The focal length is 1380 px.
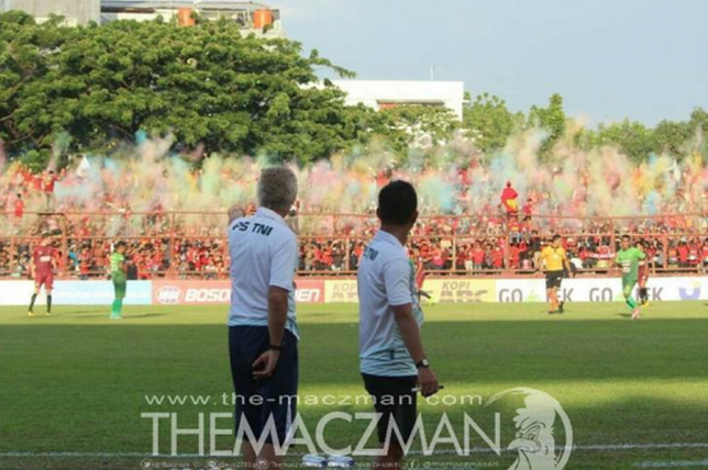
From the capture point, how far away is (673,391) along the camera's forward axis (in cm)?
1500

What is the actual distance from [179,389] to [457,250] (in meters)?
32.3

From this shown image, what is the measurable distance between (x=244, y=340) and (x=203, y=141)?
56913mm

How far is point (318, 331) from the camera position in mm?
28487

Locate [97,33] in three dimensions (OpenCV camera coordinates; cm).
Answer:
(-1198, -942, 6465)

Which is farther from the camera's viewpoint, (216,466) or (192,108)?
(192,108)

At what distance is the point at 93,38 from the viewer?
64.0 meters

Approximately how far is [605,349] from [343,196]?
1484 inches

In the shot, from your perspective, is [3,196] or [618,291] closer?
[618,291]

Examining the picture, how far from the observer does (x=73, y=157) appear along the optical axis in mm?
61898

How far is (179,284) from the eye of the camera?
45.9 meters

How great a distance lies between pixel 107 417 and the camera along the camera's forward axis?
12.9 metres

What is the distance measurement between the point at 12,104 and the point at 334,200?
16.0m

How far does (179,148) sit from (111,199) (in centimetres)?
736

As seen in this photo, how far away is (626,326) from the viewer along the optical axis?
2883cm

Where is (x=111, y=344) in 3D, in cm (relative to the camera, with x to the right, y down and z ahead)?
(-423, 191, 2417)

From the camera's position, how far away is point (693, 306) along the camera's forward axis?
3976 cm

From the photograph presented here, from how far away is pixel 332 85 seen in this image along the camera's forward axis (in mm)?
68481

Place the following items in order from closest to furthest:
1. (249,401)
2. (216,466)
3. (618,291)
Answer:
1. (249,401)
2. (216,466)
3. (618,291)

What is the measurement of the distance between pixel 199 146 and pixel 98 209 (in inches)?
362

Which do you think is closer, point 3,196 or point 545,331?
point 545,331

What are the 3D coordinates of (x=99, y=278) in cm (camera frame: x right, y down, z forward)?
(-852, 145, 4635)

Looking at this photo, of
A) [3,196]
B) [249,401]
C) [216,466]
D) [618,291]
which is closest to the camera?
[249,401]
